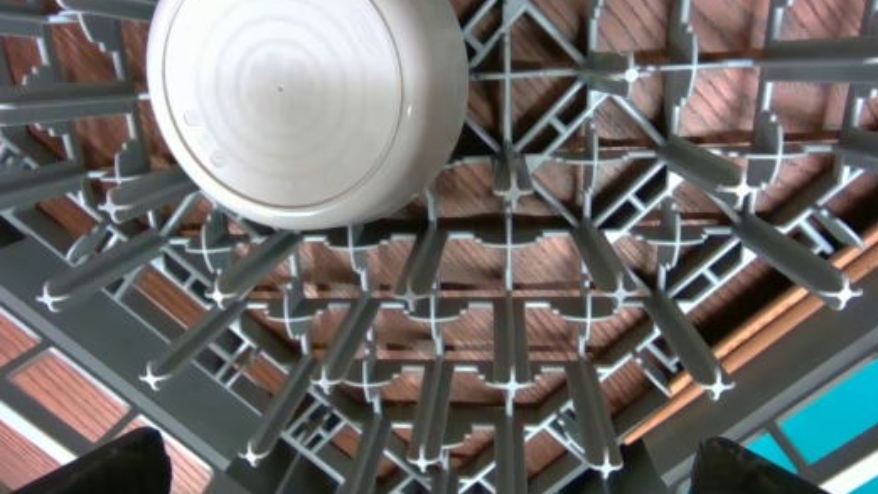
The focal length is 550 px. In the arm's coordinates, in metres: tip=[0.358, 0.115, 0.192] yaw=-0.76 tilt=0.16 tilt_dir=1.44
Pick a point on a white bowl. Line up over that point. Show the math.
White bowl: at (309, 64)
Spot straight below the gripper: (468, 212)
Offset right in the image ≈ -0.049 m
Offset up in the image ≈ 0.066 m
Image right, in the arm's axes = (cos(yaw), sin(yaw)) = (cos(-0.76), sin(-0.76)) = (0.725, -0.689)
Image up, in the arm's axes = (-sin(yaw), cos(yaw)) = (0.689, 0.725)
Move = offset right · image right + offset up · image up = -0.049 · (0.725, -0.689) + 0.066 · (0.689, 0.725) = (0.010, 0.082) m
New position = tip + move = (0.358, 0.115) + (0.010, 0.082) = (0.368, 0.197) m
Distance to move = √(0.010² + 0.082²) = 0.083 m
Already lined up (within 0.02 m)? 0.083 ≥ 0.02, so no
